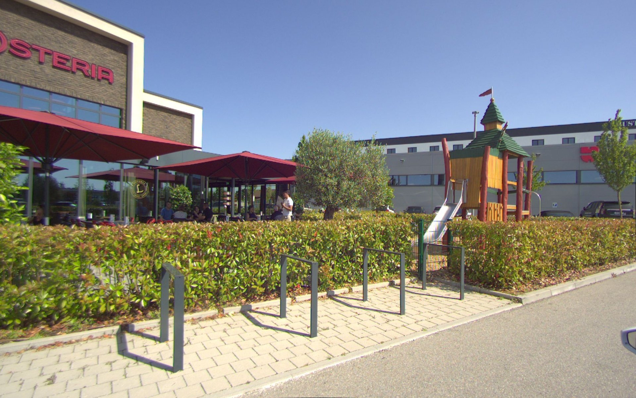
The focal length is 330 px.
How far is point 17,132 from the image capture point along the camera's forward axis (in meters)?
7.58

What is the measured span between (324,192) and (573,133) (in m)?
62.2

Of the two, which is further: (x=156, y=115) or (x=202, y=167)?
(x=156, y=115)

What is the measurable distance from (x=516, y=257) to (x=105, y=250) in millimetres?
6150

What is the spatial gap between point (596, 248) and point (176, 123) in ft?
61.8

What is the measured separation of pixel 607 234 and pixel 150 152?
11677 millimetres

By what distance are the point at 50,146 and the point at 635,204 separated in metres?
37.4

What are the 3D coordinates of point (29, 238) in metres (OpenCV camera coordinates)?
(-3.00, 0.37, 3.36)

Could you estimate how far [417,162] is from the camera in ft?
111

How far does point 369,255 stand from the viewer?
19.6ft

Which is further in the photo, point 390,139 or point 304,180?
point 390,139

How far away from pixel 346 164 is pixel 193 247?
3.13 meters

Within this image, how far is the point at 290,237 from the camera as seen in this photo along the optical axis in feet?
16.8

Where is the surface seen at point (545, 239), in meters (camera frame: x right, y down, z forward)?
(4.15, 0.68, 6.02)

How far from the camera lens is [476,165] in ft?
34.5

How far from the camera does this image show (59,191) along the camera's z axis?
18.2 metres

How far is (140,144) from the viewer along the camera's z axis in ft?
27.1

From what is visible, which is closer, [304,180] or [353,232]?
[353,232]

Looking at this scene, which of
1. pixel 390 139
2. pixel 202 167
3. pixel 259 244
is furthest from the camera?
pixel 390 139

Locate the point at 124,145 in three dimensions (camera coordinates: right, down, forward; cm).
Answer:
(-509, -140, 845)

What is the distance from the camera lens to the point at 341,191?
655 centimetres

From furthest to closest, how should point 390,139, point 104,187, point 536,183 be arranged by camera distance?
point 390,139 > point 104,187 > point 536,183

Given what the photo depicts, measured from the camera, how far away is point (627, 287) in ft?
19.4
